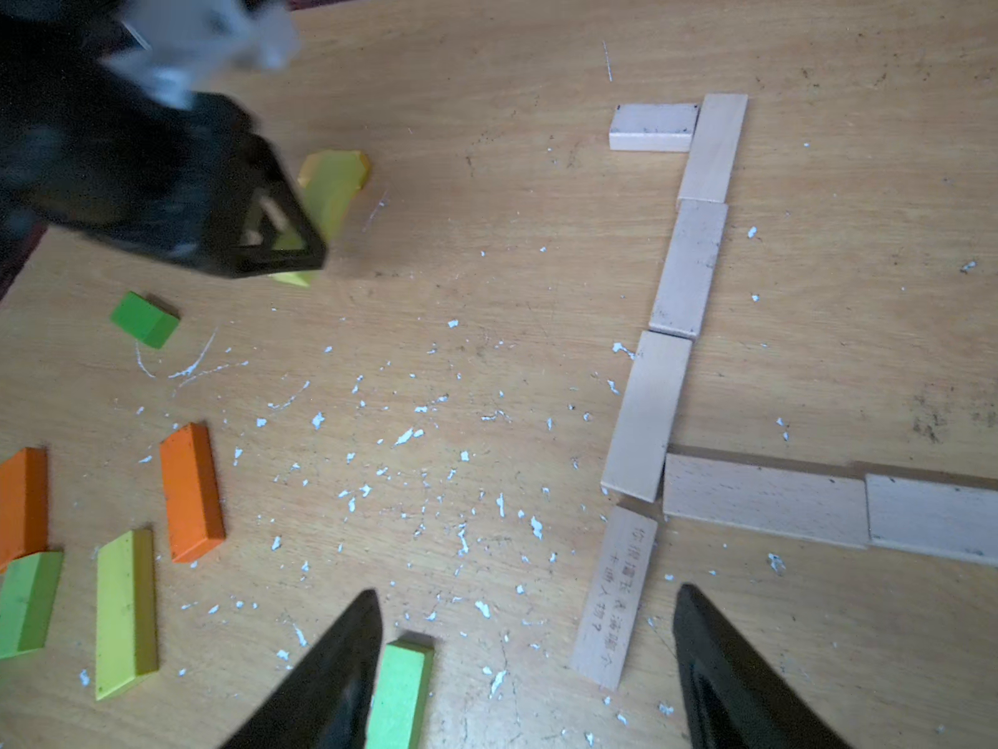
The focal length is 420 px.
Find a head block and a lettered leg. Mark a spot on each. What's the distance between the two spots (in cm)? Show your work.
Head block: pixel (654, 127), depth ≈ 30.7 cm
Lettered leg: pixel (614, 598), depth ≈ 20.8 cm
Gap across the image ≈ 27.6 cm
Depth gap = 30.7 − 20.8 = 9.9 cm
Total distance = √(gap across the image² + depth gap²) = √(27.6² + 9.9²) = 29.3 cm
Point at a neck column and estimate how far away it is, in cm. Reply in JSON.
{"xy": [689, 264], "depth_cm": 26.2}
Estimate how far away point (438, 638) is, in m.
0.232
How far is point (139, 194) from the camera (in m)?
0.175
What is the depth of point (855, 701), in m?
0.183
